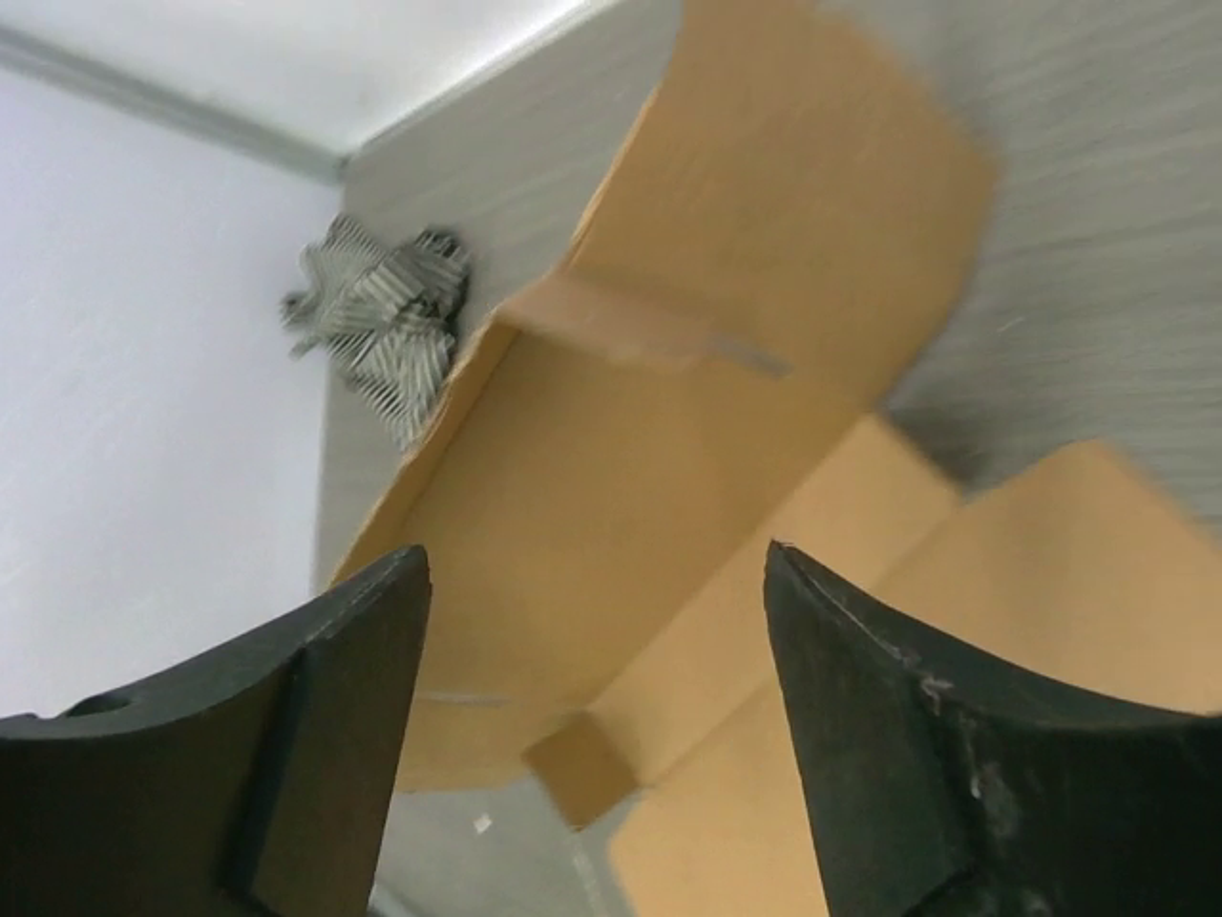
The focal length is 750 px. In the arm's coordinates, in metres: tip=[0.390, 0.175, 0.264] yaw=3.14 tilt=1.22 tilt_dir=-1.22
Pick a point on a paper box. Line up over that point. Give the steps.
Paper box: pixel (774, 247)
Spot straight below the gripper: (987, 588)
Offset right in the image ≈ -0.023 m
Offset up in the image ≈ 0.122 m
Image right, in the arm's axes = (cos(yaw), sin(yaw)) = (cos(3.14), sin(3.14)) = (-1.000, 0.002)
Image up, in the arm's axes = (-sin(yaw), cos(yaw)) = (-0.002, -1.000)
Move = offset right × image right + offset up × image up = -0.023 × (-1.000, 0.002) + 0.122 × (-0.002, -1.000) = (0.023, -0.122) m
New position = tip + move = (0.390, 0.175) + (0.023, -0.122) = (0.413, 0.053) m
Length of the move = √(0.023² + (-0.122)²) = 0.124 m
Already lined up (within 0.02 m)? 0.124 ≥ 0.02, so no
